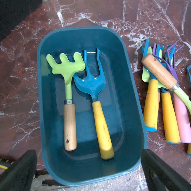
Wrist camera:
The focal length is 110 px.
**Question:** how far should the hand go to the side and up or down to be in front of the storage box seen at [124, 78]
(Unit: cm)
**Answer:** right by 7.1 centimeters / up by 1.0 centimeters

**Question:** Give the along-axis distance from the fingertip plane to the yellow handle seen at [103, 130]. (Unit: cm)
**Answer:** 9.4 centimeters

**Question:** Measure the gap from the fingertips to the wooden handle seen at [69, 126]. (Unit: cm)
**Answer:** 11.8 centimeters

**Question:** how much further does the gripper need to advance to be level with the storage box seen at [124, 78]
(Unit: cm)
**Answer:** 14.6 centimeters

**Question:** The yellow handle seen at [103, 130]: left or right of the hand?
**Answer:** right

